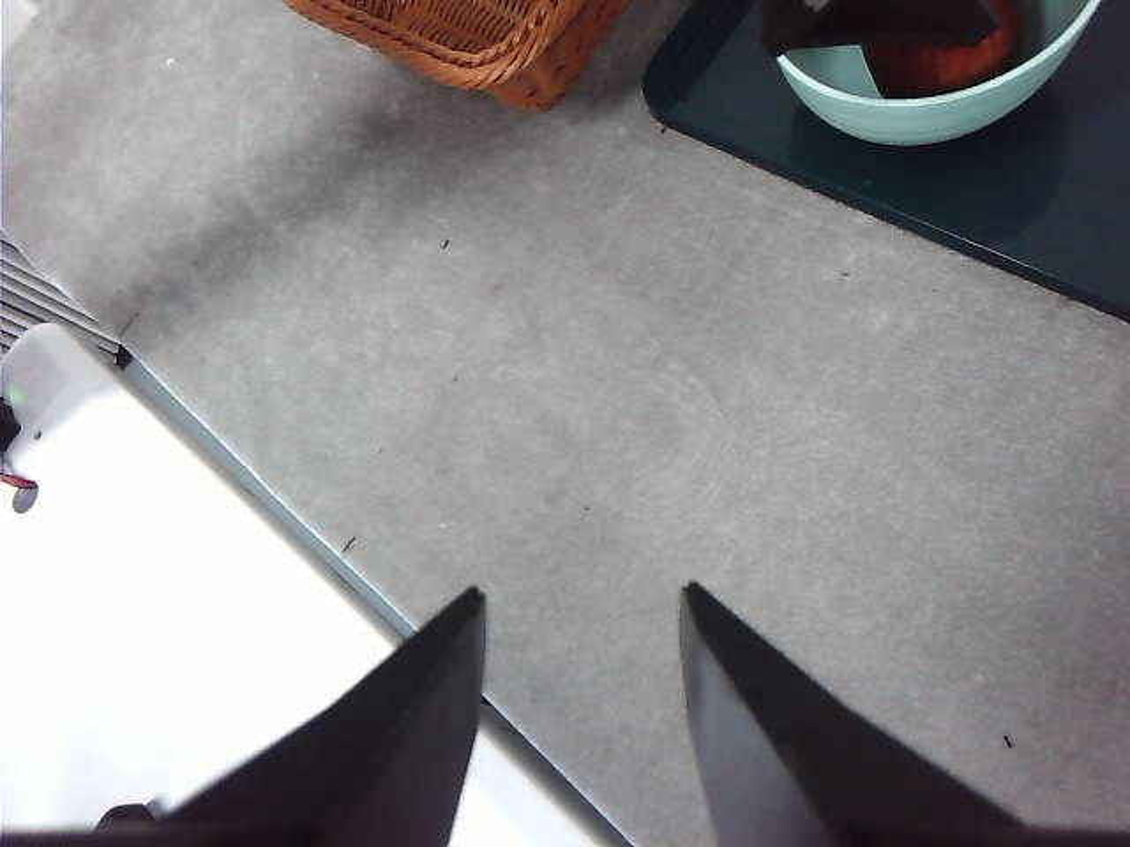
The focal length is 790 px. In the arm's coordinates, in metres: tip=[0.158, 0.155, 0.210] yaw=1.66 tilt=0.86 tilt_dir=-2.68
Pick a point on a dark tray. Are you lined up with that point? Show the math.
Dark tray: at (1026, 194)
Spot straight below the gripper: (786, 703)
Error right in the image ≈ 0.111 m
Error up in the image ≈ 0.183 m
Image right, in the arm's axes = (cos(yaw), sin(yaw)) = (cos(1.66), sin(1.66)) = (-0.089, 0.996)
Image up, in the arm's axes = (-sin(yaw), cos(yaw)) = (-0.996, -0.089)
Move = error right · image right + error up · image up = 0.111 · (-0.089, 0.996) + 0.183 · (-0.996, -0.089) = (-0.192, 0.094) m
Goal = tip + move = (0.158, 0.155) + (-0.192, 0.094) = (-0.034, 0.249) m
Distance to move = √((-0.192)² + 0.094²) = 0.214 m
Lined up (within 0.02 m)? 0.214 ≥ 0.02, so no
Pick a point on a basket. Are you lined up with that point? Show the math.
Basket: at (519, 52)
Spot straight below the gripper: (786, 703)
Error right in the image ≈ -0.076 m
Error up in the image ≈ 0.265 m
Image right, in the arm's axes = (cos(yaw), sin(yaw)) = (cos(1.66), sin(1.66)) = (-0.089, 0.996)
Image up, in the arm's axes = (-sin(yaw), cos(yaw)) = (-0.996, -0.089)
Move = error right · image right + error up · image up = -0.076 · (-0.089, 0.996) + 0.265 · (-0.996, -0.089) = (-0.257, -0.099) m
Goal = tip + move = (0.158, 0.155) + (-0.257, -0.099) = (-0.099, 0.056) m
Distance to move = √((-0.257)² + (-0.099)²) = 0.275 m
Lined up (within 0.02 m)? 0.275 ≥ 0.02, so no
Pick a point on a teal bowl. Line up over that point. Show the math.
Teal bowl: at (830, 69)
Spot straight below the gripper: (786, 703)
Error right in the image ≈ 0.048 m
Error up in the image ≈ 0.251 m
Image right, in the arm's axes = (cos(yaw), sin(yaw)) = (cos(1.66), sin(1.66)) = (-0.089, 0.996)
Image up, in the arm's axes = (-sin(yaw), cos(yaw)) = (-0.996, -0.089)
Move = error right · image right + error up · image up = 0.048 · (-0.089, 0.996) + 0.251 · (-0.996, -0.089) = (-0.254, 0.025) m
Goal = tip + move = (0.158, 0.155) + (-0.254, 0.025) = (-0.096, 0.180) m
Distance to move = √((-0.254)² + 0.025²) = 0.255 m
Already lined up (within 0.02 m)? 0.255 ≥ 0.02, so no
